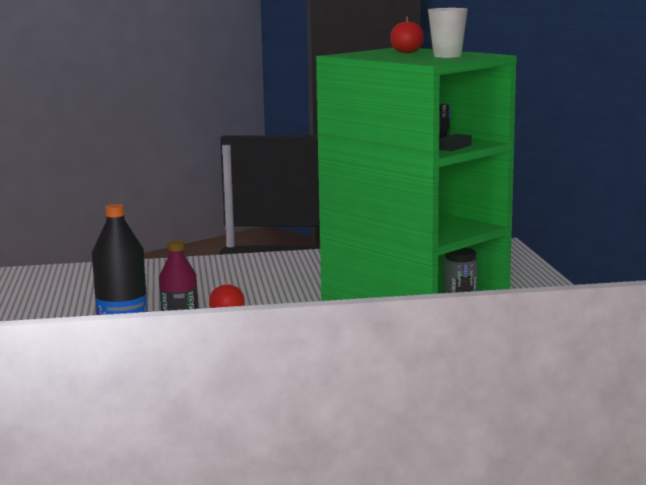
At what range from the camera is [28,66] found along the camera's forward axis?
16.250ft

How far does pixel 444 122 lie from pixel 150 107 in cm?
345.2

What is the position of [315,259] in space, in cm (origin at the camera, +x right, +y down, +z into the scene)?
(-1.8, 4.0, 266.1)

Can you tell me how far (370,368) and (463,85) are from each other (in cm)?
86.1

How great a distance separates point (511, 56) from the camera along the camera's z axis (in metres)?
2.109

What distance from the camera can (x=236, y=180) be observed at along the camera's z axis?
382.9cm

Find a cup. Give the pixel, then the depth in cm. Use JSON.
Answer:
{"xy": [447, 31], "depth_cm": 208.9}

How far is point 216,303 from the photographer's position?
7.289 ft

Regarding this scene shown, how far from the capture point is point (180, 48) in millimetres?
5455

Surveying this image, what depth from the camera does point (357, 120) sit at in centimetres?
212.9

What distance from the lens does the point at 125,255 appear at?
1.859 m

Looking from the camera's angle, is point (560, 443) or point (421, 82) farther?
point (421, 82)

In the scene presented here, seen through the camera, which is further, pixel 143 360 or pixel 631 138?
pixel 631 138

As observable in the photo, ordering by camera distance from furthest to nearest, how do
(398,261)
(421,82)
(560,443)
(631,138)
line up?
(631,138)
(398,261)
(421,82)
(560,443)

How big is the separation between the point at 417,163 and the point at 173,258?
48.0cm

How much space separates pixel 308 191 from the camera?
12.534 feet

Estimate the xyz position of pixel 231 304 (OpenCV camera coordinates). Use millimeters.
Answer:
(-184, 124, 2219)

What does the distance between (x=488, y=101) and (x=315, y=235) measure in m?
2.870
